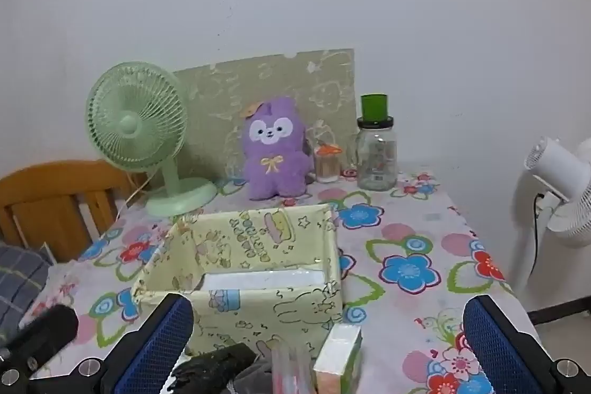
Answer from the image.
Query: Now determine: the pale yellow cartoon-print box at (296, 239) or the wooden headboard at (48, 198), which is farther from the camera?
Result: the wooden headboard
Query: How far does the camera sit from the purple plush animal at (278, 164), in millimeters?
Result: about 638mm
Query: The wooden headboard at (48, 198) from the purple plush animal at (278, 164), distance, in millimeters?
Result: about 814mm
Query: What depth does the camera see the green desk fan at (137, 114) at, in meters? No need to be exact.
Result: about 0.49m
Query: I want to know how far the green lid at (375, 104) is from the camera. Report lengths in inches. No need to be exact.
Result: about 23in
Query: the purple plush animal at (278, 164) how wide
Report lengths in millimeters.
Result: about 124mm
